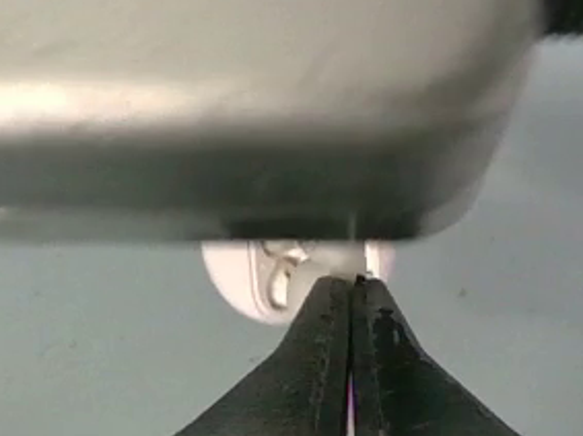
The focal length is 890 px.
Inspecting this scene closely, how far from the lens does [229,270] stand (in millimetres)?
220

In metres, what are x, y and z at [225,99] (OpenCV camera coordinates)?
(-0.003, -0.005, 0.041)

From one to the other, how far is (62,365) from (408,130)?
15.80 inches

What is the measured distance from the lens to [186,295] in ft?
1.43

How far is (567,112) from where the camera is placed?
503 millimetres

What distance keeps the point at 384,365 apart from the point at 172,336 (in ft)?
1.13

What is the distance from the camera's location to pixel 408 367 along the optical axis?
0.10 meters

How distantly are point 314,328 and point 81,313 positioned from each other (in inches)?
12.62

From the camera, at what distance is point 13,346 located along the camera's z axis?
411mm

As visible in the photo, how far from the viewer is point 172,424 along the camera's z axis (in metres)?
0.45

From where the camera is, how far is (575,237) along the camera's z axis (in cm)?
52.2

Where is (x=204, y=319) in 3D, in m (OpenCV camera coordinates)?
(-0.042, 0.050, 0.444)

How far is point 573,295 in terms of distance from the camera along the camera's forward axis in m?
0.53

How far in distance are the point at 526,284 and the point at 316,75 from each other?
19.56 inches

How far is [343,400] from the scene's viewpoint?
0.315 ft

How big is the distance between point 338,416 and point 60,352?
0.35m

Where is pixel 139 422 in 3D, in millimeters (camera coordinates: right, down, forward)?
(-73, 100, 441)
